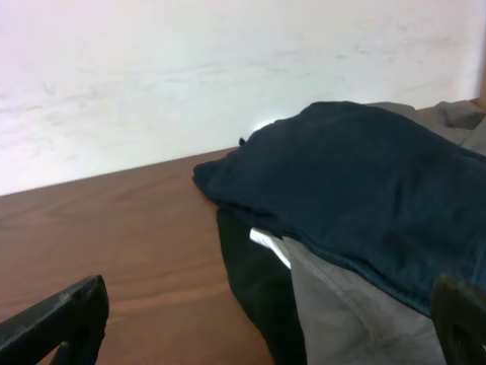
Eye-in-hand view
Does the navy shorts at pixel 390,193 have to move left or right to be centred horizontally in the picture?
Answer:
left
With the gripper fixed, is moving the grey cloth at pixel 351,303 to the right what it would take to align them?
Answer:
no
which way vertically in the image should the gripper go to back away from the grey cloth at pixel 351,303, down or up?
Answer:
up
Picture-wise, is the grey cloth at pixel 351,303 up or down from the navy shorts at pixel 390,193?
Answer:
down
